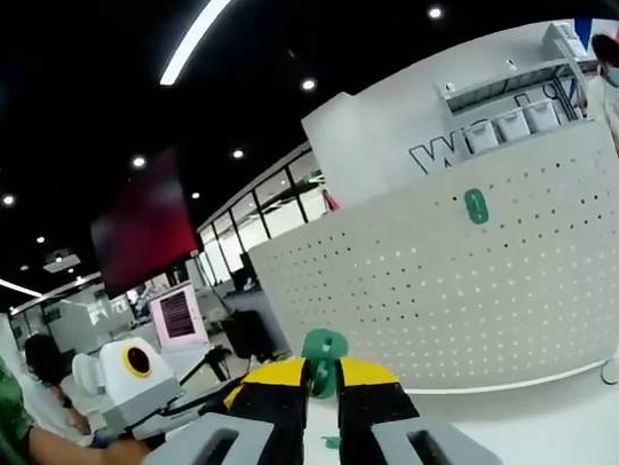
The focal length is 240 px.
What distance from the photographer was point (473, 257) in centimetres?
26.0

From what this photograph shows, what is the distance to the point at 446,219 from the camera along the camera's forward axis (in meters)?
0.275

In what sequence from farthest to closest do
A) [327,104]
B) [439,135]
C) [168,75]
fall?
[327,104] → [439,135] → [168,75]

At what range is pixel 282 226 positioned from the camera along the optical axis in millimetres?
4592

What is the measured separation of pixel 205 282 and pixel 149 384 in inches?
222.84

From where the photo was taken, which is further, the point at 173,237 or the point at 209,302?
the point at 209,302

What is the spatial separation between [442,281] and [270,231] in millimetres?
4624

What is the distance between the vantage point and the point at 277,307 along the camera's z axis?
54.2 centimetres

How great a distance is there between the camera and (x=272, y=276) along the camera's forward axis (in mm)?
522

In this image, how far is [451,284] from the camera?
0.287 m

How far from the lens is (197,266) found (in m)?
5.330

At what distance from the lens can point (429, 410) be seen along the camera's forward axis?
0.293m

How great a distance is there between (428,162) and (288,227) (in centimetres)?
280.3

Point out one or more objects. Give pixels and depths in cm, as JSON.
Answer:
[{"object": "mounted green hook", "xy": [476, 206], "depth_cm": 24.5}]

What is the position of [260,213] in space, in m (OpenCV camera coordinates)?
(-1.002, -0.389, 4.859)

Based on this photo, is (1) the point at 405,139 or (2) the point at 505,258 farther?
(1) the point at 405,139

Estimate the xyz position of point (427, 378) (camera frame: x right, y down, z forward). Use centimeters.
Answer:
(20.8, 25.9, 33.6)

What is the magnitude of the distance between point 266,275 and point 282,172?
3969 millimetres
